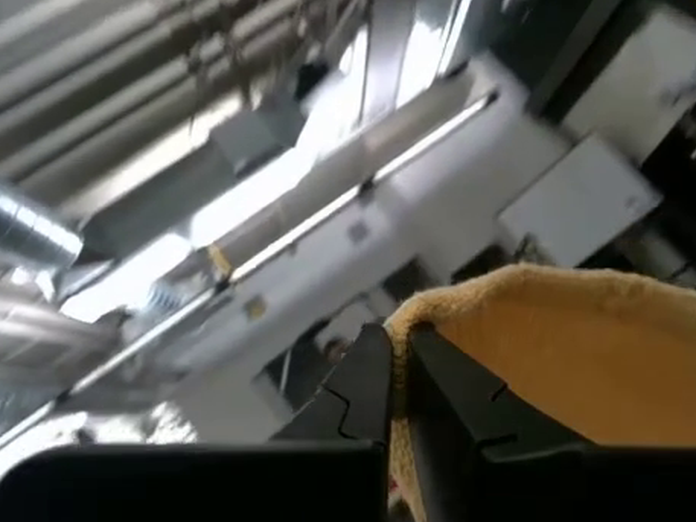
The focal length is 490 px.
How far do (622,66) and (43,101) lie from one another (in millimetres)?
4064

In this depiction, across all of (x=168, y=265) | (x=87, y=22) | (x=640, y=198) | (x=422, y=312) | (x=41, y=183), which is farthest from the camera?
(x=640, y=198)

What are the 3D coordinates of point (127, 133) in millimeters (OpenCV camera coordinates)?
(-1158, -670, 2575)

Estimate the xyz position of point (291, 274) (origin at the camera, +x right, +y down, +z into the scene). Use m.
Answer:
(-0.558, 0.138, 4.891)

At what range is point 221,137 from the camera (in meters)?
2.881

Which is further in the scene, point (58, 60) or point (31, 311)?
point (31, 311)

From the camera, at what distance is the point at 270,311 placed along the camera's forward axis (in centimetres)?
488.6

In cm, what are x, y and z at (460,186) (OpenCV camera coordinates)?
(110.4, -73.0, 485.0)

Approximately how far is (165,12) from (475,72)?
334.7 cm

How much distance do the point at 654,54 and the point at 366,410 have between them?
4566 mm

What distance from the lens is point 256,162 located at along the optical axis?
2.944 meters

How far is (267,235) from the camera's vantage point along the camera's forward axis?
430.1 cm

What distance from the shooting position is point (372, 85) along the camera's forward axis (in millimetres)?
3452

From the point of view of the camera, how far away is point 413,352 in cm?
9.1

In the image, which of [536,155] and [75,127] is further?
[536,155]

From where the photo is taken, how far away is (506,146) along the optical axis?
4.875m

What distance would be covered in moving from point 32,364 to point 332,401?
5202mm

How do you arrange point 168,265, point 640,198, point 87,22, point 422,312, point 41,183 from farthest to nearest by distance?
point 640,198 > point 168,265 > point 41,183 > point 87,22 > point 422,312

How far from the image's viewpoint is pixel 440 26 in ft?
11.020

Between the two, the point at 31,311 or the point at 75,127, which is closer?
the point at 75,127

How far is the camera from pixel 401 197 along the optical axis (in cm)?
488.3

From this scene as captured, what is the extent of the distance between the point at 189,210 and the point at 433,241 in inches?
100.74

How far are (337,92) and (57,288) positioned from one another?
6.334ft
